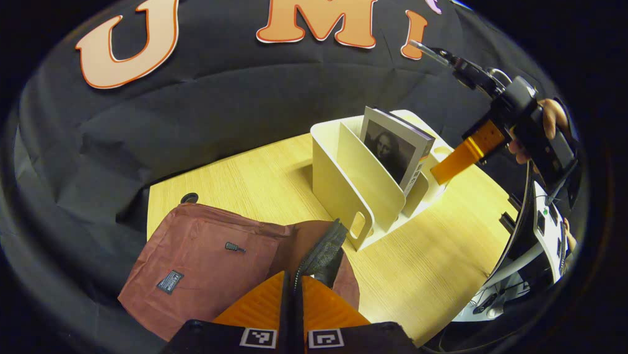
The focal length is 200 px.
camera to point (377, 246) distance pls
In inches, please. Leave out the unit.
14.9

How much extra distance from the camera does point (362, 91) have compared with point (409, 264) (inches)? Leave out the unit.
11.3

Point (173, 108) is less than 9.6 inches from camera, true? (Y/N)
N

Please report the distance between the lens and point (240, 240). In inches, please. Leave out the unit.
11.4

Of the two, point (147, 111) and point (228, 131), which one is farther back?
point (228, 131)

how far is point (377, 246) from point (147, 111) in real life
In inches, please. Leave out the unit.
25.2

